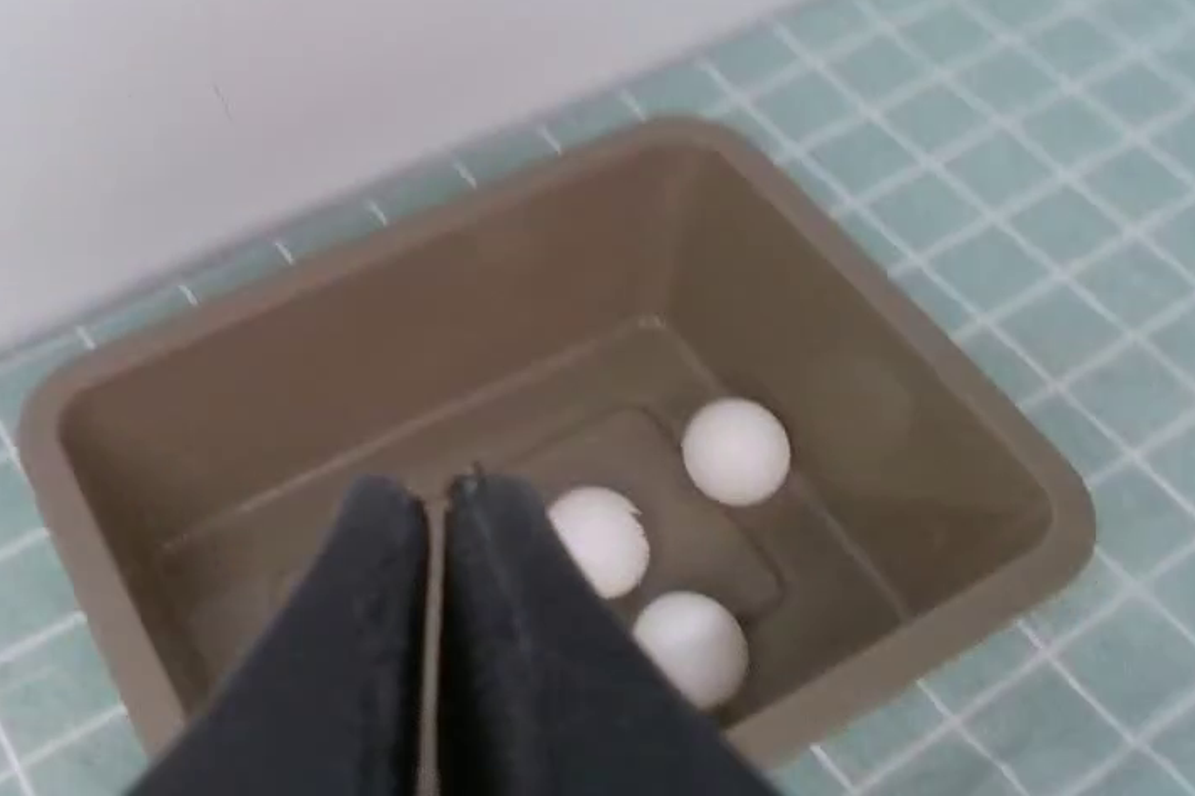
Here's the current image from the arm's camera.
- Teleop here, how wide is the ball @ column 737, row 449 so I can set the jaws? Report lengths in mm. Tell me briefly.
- In reality, the ball @ column 737, row 449 is 41 millimetres wide.
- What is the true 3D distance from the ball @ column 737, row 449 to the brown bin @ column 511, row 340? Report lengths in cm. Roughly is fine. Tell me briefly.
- From the ball @ column 737, row 449 to the brown bin @ column 511, row 340 it is 10 centimetres.
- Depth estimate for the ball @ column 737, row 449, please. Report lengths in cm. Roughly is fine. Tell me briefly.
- Measured from the camera, the ball @ column 737, row 449 is 59 centimetres away.
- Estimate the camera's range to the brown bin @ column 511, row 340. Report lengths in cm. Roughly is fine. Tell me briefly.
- The brown bin @ column 511, row 340 appears at a camera distance of 62 centimetres.
